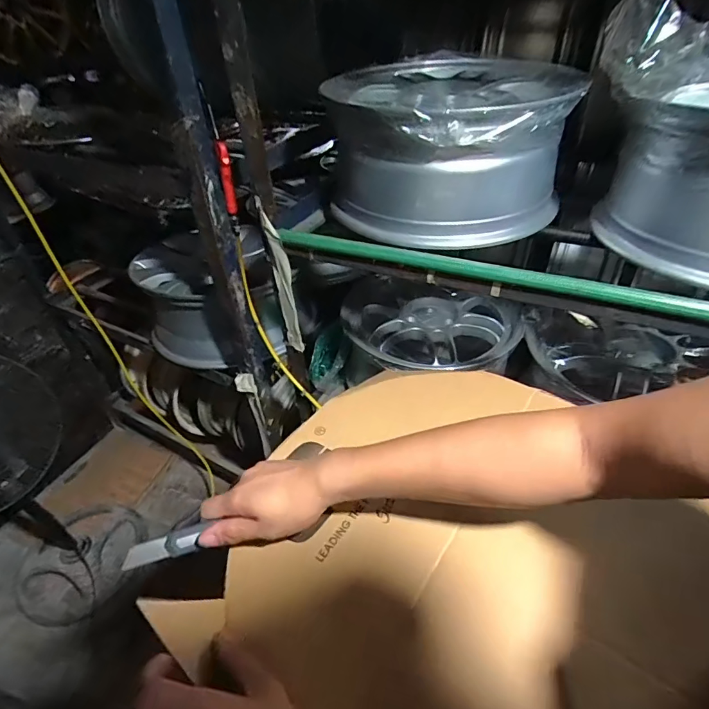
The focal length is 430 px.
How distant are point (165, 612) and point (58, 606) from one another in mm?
1638

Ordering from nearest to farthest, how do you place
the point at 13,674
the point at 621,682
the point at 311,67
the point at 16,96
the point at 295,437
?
the point at 621,682 → the point at 295,437 → the point at 311,67 → the point at 16,96 → the point at 13,674

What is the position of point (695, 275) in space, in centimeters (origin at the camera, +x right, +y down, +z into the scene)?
(48.2, -11.2, 60.4)

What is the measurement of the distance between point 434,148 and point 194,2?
0.432 m

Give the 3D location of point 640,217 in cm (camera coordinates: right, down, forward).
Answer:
(44.4, -21.3, 66.3)

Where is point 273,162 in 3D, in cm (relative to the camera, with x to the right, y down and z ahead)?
(-19.7, -47.0, 104.8)

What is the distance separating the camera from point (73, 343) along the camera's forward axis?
1.876 metres

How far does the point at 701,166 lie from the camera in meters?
0.558

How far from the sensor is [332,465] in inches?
16.12

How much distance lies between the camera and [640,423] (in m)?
0.316

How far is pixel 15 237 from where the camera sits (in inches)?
66.70

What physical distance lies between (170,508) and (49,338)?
0.845 m

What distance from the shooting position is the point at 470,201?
2.309 feet

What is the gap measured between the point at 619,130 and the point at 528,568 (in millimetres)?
1193

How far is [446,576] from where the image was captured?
0.406 metres

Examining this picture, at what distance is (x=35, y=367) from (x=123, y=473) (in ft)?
1.878

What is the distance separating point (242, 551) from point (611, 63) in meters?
0.816

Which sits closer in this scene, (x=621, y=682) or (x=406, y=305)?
(x=621, y=682)

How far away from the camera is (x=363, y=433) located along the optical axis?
0.592 metres

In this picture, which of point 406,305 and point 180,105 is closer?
point 180,105

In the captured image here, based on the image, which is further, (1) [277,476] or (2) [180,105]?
(2) [180,105]

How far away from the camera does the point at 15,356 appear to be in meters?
1.617

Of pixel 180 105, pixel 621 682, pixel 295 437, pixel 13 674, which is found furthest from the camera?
pixel 13 674
